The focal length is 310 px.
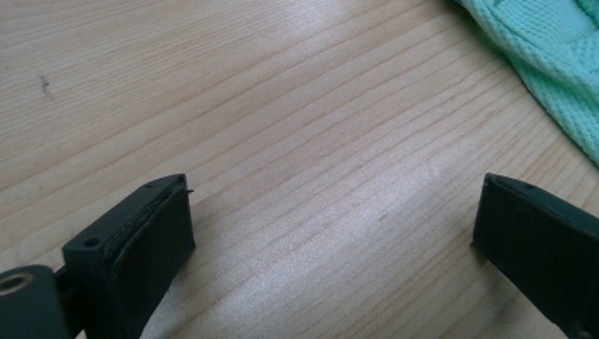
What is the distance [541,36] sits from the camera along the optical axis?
0.131 m

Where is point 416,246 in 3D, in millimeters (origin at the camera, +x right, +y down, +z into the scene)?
(37, 24, 97)

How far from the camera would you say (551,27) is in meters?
0.133

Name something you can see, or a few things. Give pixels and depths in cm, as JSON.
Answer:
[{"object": "mint-green garment", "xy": [551, 64], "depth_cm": 12.1}]

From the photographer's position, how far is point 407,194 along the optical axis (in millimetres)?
105

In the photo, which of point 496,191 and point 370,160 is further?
point 370,160

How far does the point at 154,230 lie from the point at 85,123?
81 millimetres

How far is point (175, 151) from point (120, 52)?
0.206 ft

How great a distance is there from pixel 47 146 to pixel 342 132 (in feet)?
0.370

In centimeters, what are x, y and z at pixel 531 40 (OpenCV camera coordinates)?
(9.8, -5.5, 12.9)

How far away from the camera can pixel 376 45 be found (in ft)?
0.448

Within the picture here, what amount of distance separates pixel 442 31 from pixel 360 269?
115 mm

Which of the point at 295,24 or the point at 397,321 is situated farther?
the point at 295,24

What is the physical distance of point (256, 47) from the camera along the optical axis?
13.8 cm

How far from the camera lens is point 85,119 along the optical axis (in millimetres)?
122

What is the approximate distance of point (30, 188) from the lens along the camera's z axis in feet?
0.355

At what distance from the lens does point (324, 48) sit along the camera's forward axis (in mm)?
136

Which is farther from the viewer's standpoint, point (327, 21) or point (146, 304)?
point (327, 21)
